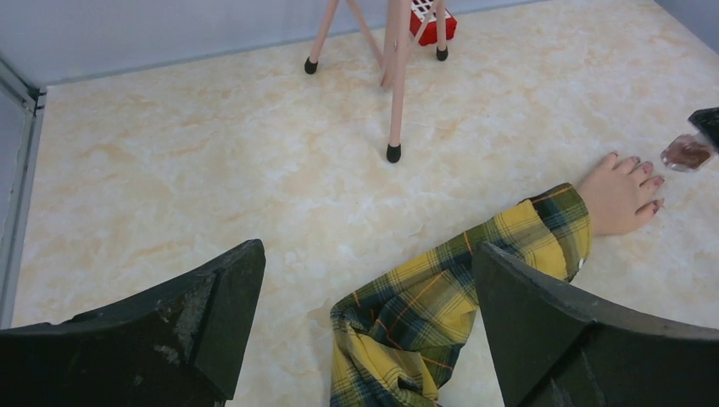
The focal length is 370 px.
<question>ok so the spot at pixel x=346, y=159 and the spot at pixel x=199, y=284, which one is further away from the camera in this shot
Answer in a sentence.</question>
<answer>Between the spot at pixel x=346, y=159 and the spot at pixel x=199, y=284, the more distant from the lens is the spot at pixel x=346, y=159.</answer>
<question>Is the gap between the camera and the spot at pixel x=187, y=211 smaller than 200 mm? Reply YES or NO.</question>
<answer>NO</answer>
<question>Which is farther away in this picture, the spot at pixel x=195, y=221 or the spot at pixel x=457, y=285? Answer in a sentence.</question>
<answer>Of the spot at pixel x=195, y=221 and the spot at pixel x=457, y=285, the one with the larger depth is the spot at pixel x=195, y=221.</answer>
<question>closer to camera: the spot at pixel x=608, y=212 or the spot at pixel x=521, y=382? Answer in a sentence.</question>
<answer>Between the spot at pixel x=608, y=212 and the spot at pixel x=521, y=382, the one more in the foreground is the spot at pixel x=521, y=382.</answer>
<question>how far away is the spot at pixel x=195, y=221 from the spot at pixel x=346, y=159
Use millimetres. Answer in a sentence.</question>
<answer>A string stretched from the spot at pixel x=346, y=159 to the spot at pixel x=195, y=221 would measure 209 mm.</answer>
